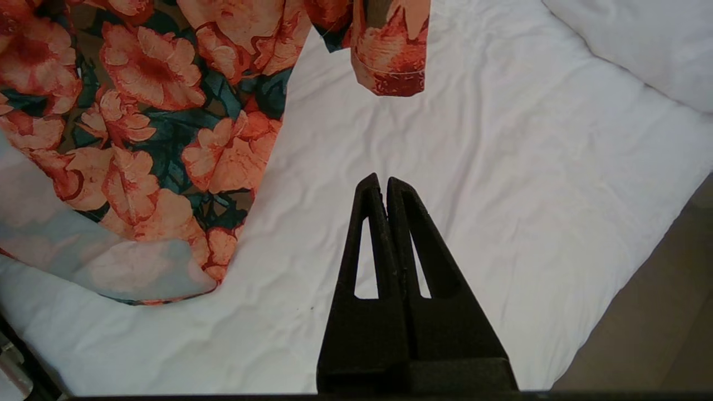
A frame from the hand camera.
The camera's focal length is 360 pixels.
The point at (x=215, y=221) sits 444mm from the camera.
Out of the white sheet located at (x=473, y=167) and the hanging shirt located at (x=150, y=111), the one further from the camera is the white sheet.
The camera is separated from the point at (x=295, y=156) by 515mm.
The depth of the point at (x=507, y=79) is 648mm.
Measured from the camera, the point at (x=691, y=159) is 697mm away.
